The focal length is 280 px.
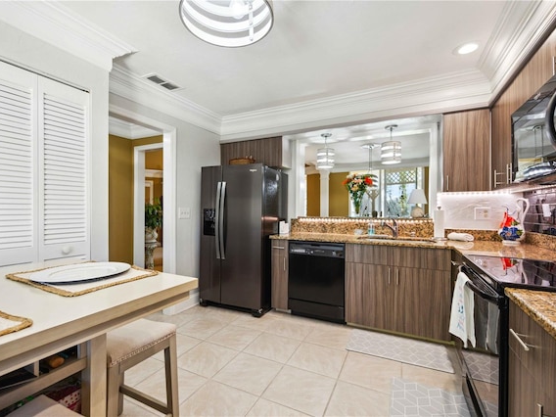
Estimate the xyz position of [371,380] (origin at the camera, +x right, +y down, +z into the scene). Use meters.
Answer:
(0.69, 1.28, 2.14)

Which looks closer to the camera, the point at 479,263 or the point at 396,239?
the point at 479,263

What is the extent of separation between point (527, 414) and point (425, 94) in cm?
281

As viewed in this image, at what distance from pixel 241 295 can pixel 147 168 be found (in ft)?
13.1

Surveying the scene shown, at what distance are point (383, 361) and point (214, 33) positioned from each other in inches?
108

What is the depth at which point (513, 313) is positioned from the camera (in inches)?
47.2

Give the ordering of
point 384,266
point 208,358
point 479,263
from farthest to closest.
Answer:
point 384,266
point 208,358
point 479,263

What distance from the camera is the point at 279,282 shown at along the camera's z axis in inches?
134

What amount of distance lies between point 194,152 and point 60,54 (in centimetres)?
183

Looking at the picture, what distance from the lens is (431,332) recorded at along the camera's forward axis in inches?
106

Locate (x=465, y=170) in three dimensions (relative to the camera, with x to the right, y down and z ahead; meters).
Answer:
(1.85, -0.37, 2.88)

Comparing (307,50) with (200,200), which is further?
(200,200)

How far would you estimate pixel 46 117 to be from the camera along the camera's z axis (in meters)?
1.88

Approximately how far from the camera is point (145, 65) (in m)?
2.62

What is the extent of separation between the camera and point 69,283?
3.40 feet

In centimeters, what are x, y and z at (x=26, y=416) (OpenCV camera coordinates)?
(-78, 64, 85)

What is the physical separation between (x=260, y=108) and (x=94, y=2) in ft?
6.94

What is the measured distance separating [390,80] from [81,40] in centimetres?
276

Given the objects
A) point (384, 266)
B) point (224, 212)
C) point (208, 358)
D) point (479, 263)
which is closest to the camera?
point (479, 263)

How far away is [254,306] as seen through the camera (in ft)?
10.9

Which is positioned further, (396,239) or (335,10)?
(396,239)

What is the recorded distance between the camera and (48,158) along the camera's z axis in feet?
6.20

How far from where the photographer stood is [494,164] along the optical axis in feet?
8.69
